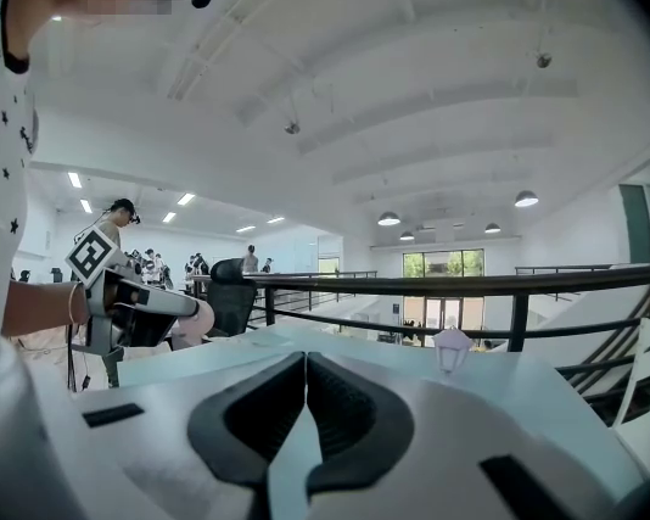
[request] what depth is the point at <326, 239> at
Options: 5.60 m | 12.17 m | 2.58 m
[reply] 5.60 m
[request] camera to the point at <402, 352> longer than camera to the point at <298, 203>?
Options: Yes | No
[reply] No
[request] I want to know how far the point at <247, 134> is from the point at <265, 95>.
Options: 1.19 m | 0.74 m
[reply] 0.74 m
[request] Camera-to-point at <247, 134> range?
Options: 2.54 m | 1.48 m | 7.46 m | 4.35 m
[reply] 2.54 m
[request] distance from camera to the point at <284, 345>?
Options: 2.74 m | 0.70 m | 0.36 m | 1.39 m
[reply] 0.70 m
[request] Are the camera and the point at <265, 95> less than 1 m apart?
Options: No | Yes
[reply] No
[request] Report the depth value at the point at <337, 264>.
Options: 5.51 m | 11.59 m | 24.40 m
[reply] 5.51 m
